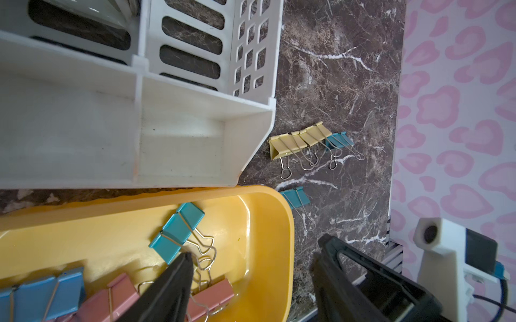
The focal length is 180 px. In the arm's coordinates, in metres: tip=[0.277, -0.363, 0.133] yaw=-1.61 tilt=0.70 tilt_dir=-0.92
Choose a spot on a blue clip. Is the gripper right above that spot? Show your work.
Blue clip: pixel (176, 230)
Spot straight below the gripper: (197, 210)
Error right in the picture: about -0.018 m
Error up in the picture: about -0.016 m
Picture right, in the arm's axes = (cos(yaw), sin(yaw)) = (cos(-1.61), sin(-1.61)) = (-0.039, -0.999)
Picture up, in the arm's axes = (-sin(yaw), cos(yaw)) = (0.999, -0.039)
Move = error right * picture right + error up * picture up = -0.018 * (-0.039, -0.999) + (-0.016) * (0.999, -0.039) = (-0.015, 0.019) m
Goal = tip + move = (0.277, -0.363) + (-0.015, 0.019) = (0.262, -0.344) m
Distance to move = sqrt((-0.015)^2 + 0.019^2) = 0.024 m
Lined up (within 0.02 m)? 0.024 >= 0.02, so no
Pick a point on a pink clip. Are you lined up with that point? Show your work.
Pink clip: pixel (215, 296)
Spot straight below the gripper: (197, 210)
Error right in the picture: about 0.021 m
Error up in the picture: about -0.093 m
Picture right, in the arm's axes = (cos(yaw), sin(yaw)) = (cos(-1.61), sin(-1.61)) = (-0.039, -0.999)
Picture up, in the arm's axes = (-sin(yaw), cos(yaw)) = (0.999, -0.039)
Move = error right * picture right + error up * picture up = 0.021 * (-0.039, -0.999) + (-0.093) * (0.999, -0.039) = (-0.094, -0.017) m
Goal = tip + move = (0.277, -0.363) + (-0.094, -0.017) = (0.183, -0.380) m
Distance to move = sqrt((-0.094)^2 + (-0.017)^2) = 0.096 m
Lined up (within 0.02 m)? 0.096 >= 0.02, so no
